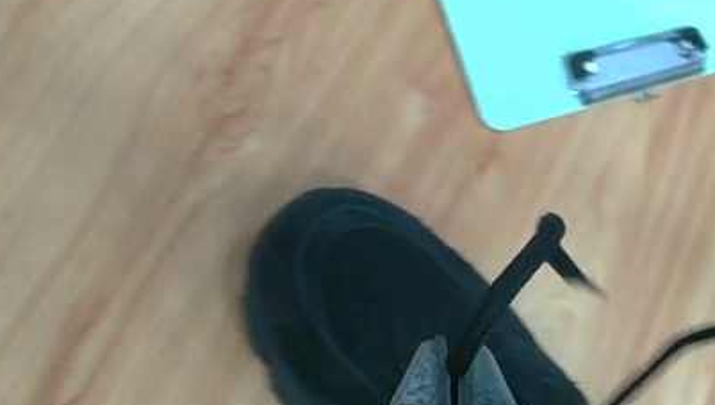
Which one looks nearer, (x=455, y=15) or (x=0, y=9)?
(x=0, y=9)

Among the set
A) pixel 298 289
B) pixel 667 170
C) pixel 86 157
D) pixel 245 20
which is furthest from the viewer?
pixel 667 170

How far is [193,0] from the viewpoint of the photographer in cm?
36.2

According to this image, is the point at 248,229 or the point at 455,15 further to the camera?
the point at 455,15

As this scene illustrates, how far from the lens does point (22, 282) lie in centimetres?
31.8

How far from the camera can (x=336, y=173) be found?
0.366 metres

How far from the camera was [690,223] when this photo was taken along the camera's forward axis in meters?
0.423

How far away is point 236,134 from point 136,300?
0.084m

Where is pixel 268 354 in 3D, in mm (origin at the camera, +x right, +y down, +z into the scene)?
(-35, 62, 315)

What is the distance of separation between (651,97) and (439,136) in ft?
0.449

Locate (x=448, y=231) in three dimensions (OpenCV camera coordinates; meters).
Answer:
(0.045, 0.014, 0.376)

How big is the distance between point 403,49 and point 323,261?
5.59 inches

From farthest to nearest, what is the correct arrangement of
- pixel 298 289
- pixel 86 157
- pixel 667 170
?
1. pixel 667 170
2. pixel 86 157
3. pixel 298 289

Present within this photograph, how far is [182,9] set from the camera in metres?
0.360

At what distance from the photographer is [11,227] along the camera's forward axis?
32.1cm

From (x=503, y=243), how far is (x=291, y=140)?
0.116 metres

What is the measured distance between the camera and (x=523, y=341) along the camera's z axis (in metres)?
0.301

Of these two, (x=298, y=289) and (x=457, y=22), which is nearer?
(x=298, y=289)

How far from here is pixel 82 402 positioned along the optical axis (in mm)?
315

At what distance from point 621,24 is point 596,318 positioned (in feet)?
0.555

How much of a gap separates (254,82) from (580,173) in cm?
17.5

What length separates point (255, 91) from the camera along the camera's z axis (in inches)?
14.26

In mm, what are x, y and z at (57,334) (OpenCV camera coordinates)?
(-116, 53, 318)
